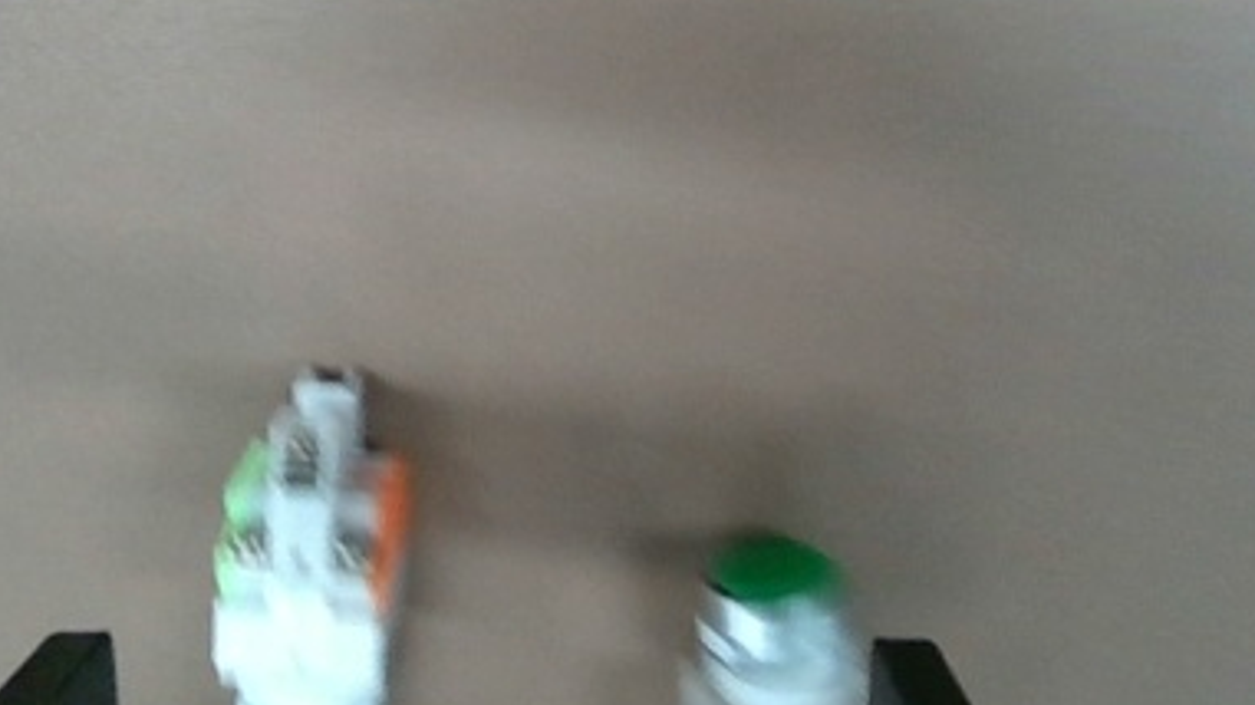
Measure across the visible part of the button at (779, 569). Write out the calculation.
True size ~ 2.6 cm
Opposite edges: (709, 569), (838, 569)
Apparent size = 838 - 709 = 129 px
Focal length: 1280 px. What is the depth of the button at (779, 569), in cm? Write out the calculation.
Distance = focal length * true size / apparent size = 1280 * 2.6 / 129 = 25.8 cm
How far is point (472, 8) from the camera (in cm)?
24.5
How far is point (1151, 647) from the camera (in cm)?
27.7
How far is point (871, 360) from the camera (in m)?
0.261
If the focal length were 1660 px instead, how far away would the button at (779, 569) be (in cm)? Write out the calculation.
Distance = focal length * true size / apparent size = 1660 * 2.6 / 129 = 33.5 cm
